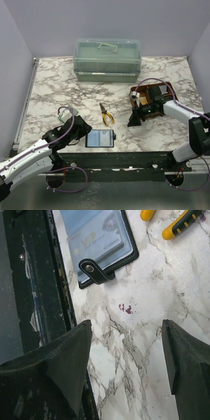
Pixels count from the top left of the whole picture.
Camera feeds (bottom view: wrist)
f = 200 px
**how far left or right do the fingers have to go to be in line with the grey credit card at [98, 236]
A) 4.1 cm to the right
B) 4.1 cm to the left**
B)

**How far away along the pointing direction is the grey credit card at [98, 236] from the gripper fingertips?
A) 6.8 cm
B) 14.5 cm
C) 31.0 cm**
B)

